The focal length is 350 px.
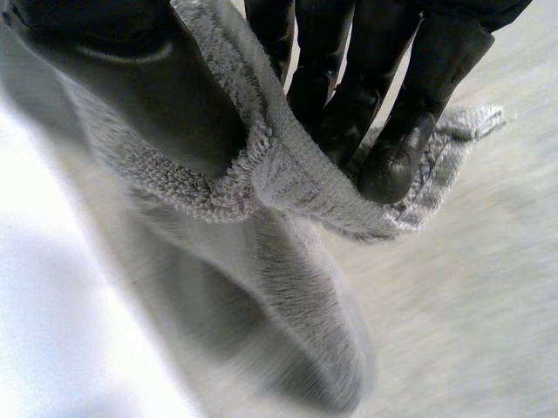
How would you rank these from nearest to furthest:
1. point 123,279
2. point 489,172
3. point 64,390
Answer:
point 64,390 < point 489,172 < point 123,279

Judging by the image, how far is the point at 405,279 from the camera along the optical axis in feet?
1.596

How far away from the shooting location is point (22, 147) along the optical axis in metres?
0.653

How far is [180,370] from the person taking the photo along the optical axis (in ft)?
1.801

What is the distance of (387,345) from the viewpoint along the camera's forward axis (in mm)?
478

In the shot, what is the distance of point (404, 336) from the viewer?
1.557 feet

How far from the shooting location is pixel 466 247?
473mm

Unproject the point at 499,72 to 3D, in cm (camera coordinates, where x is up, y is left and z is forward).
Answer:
(19.6, -32.8, 49.9)

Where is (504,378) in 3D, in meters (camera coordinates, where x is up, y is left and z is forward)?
(-0.221, -0.293, 0.437)

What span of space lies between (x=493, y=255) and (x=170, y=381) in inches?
20.41

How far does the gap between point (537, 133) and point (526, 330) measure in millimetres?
267

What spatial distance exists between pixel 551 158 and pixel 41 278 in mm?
723

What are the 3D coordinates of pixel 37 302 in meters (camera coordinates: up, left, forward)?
(-0.125, 0.309, 0.440)

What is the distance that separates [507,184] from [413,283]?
190mm

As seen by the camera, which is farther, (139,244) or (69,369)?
(139,244)

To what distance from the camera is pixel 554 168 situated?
46.1 cm

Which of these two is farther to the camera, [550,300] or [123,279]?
[123,279]

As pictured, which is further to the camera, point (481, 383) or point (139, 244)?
point (139, 244)

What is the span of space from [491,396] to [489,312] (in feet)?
0.346

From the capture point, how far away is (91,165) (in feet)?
2.180

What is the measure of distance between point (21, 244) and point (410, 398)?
583 millimetres

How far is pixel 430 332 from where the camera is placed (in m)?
0.467

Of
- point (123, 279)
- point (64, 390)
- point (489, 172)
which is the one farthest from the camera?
point (123, 279)
